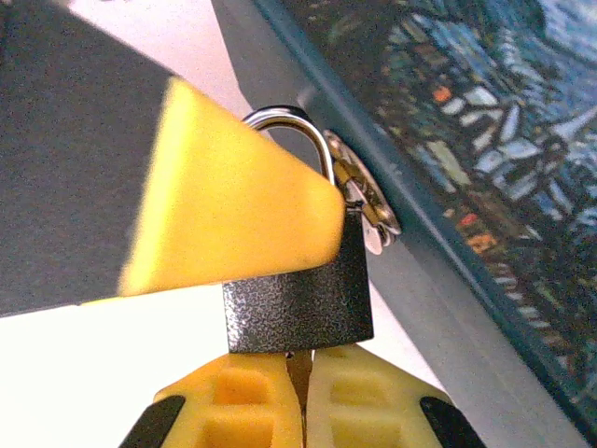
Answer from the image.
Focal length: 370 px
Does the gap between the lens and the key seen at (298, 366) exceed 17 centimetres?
No.

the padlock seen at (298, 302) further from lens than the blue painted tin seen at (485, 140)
Yes.

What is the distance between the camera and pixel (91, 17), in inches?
Approx. 9.1 inches.

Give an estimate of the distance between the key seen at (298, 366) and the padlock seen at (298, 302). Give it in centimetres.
Approx. 1.3 centimetres.

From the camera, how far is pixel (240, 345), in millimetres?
Approx. 79 millimetres.

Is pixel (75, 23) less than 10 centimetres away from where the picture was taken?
Yes.

